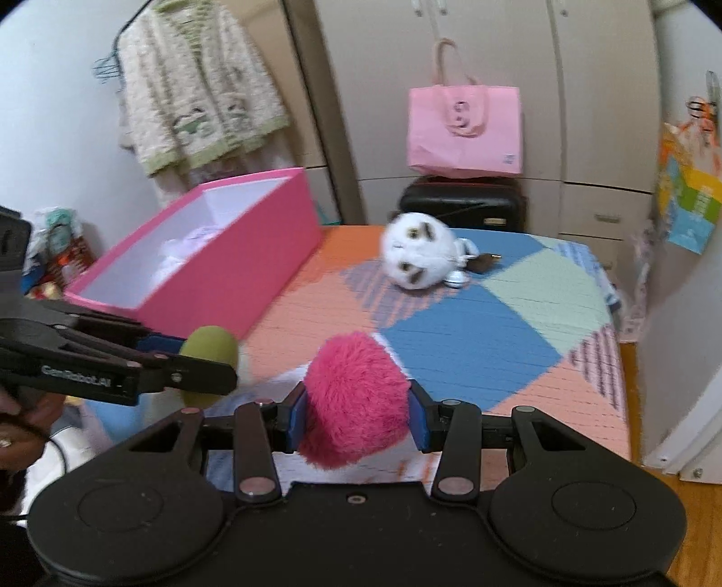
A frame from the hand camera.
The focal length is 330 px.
What's the depth to point (x=144, y=263), in mm?
Answer: 407
Now find how far point (x=467, y=233) is from point (x=118, y=226). Answer in mm.
Answer: 1546
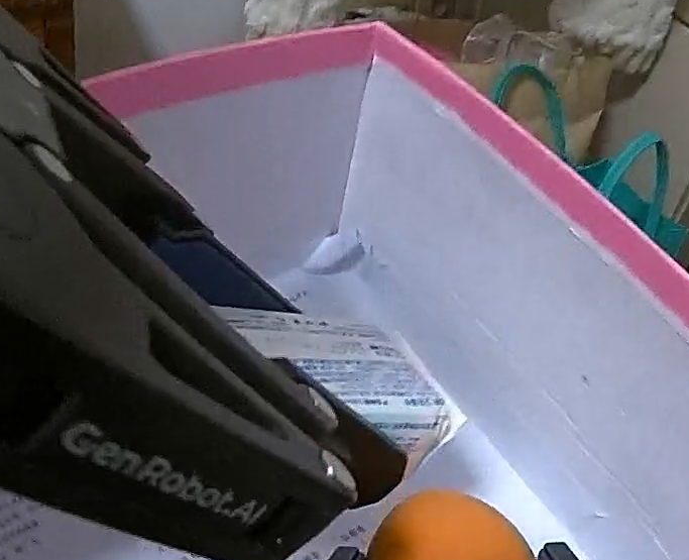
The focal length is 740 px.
What's the depth to point (x=132, y=294), in mm?
Answer: 90
Now find how far point (x=285, y=20) is from point (x=132, y=294). Answer in mm.
Answer: 821
